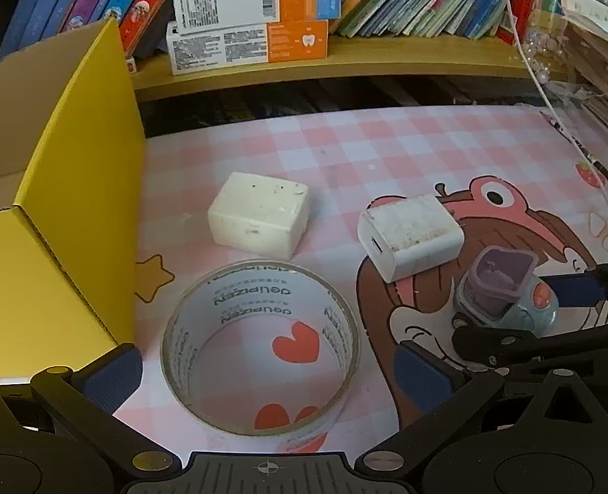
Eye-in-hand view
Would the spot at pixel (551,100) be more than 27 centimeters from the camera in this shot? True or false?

true

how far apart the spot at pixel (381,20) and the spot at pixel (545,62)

about 21.4 centimeters

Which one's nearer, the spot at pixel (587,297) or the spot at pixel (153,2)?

the spot at pixel (587,297)

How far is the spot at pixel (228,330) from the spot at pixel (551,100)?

about 47.0 centimeters

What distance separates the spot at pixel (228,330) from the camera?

about 20.4 centimeters

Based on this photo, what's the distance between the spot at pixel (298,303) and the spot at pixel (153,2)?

about 31.5 centimeters

